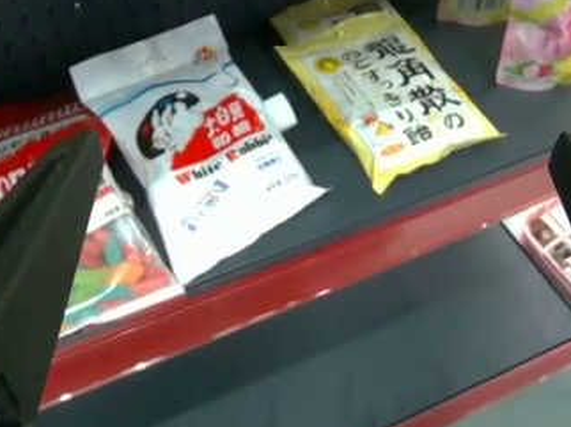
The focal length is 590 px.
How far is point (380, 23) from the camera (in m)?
0.595
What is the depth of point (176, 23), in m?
0.600
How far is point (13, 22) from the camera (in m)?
0.529
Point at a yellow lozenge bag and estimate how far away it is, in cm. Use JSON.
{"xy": [396, 105], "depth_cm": 51.6}
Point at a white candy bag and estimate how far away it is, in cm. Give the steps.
Position in the image: (167, 89)
Opposite edges: (134, 172), (256, 96)
Size in pixels = √((256 - 134)² + (172 - 96)²) = 144 px
Physical size ≈ 12.1 cm
Depth = focal length × physical size / size in pixels = 590 × 12.1 / 144 = 49.6 cm
